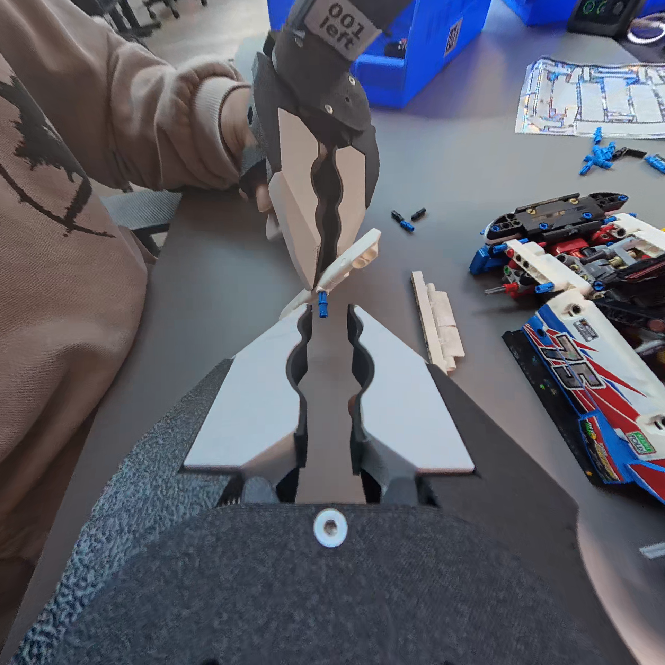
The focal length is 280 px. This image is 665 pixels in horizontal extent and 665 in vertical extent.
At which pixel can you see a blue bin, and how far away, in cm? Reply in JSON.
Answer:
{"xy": [414, 65], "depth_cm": 33.1}

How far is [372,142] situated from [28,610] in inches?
14.05

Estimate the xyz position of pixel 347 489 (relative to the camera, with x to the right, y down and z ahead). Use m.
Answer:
(0.009, 0.095, 0.169)

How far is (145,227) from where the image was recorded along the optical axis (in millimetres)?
415

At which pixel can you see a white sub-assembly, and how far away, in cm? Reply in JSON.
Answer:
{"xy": [437, 320], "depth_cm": 20.9}

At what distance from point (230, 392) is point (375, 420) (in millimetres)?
43

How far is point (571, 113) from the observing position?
12.53 inches

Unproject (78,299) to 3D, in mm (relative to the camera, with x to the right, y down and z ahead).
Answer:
(-188, -24, 207)

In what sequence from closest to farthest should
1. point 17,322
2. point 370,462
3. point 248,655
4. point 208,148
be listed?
point 248,655, point 370,462, point 17,322, point 208,148

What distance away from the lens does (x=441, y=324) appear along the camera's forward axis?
0.207 meters

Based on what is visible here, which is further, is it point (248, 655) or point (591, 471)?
point (591, 471)

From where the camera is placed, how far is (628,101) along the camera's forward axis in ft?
1.036

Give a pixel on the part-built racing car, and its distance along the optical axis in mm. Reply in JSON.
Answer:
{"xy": [575, 324], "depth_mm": 158}

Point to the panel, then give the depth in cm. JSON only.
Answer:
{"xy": [354, 253], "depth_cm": 13.6}

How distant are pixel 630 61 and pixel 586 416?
0.500m

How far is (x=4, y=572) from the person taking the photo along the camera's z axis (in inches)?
7.52

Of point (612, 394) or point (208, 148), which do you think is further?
point (208, 148)

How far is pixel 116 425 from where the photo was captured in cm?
20.7

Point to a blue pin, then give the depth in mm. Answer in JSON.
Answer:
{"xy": [323, 304], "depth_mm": 158}

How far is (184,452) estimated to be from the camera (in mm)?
66

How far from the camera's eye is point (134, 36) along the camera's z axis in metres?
2.789

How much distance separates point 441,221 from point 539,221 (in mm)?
81

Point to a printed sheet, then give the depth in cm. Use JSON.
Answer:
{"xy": [593, 97], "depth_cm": 32.7}
